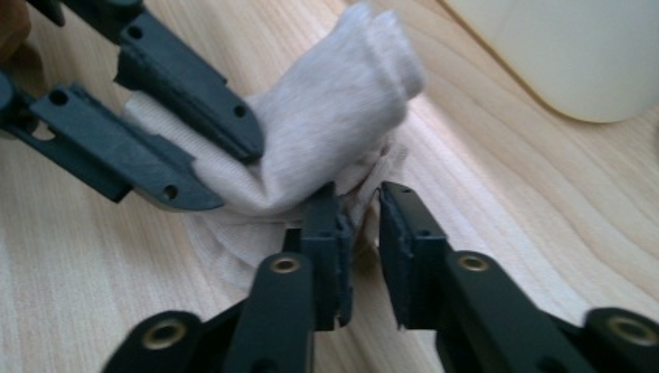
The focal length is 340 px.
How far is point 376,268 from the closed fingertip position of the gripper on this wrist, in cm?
2.1

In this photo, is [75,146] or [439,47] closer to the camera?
[75,146]

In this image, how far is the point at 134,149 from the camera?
0.233 feet

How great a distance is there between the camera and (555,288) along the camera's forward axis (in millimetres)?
110

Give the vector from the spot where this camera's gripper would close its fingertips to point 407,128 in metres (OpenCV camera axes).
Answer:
(0.023, -0.030, 0.023)

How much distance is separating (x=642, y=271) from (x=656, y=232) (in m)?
0.017

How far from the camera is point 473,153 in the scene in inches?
5.16

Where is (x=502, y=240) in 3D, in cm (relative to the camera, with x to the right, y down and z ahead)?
(6.0, 1.9, 11.6)

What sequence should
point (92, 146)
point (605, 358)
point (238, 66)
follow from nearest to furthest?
point (605, 358) < point (92, 146) < point (238, 66)

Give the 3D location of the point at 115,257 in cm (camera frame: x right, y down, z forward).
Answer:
(-7.1, 2.4, 11.1)

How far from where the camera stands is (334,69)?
0.243ft

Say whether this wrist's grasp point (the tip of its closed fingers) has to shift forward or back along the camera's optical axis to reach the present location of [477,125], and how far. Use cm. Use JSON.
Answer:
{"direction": "forward", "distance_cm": 2.4}

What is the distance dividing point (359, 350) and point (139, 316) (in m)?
0.069

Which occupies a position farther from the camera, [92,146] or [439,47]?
[439,47]

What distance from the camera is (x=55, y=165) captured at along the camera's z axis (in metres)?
0.125

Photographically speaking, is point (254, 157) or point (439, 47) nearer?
point (254, 157)

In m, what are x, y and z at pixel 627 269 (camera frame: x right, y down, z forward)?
(0.100, 0.028, 0.112)

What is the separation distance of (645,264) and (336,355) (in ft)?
0.355

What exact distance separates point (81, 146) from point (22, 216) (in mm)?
78

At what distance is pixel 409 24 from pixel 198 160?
12.8cm

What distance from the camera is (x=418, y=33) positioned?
0.158 metres

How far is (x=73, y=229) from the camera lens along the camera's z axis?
11.5 centimetres

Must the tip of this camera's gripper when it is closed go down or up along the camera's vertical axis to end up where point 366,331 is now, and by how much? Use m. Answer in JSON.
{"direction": "down", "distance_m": 0.038}

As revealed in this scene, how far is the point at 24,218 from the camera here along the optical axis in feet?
0.381

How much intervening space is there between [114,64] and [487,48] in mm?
167

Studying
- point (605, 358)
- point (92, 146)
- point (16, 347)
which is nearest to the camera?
point (605, 358)

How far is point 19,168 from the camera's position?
12.4cm
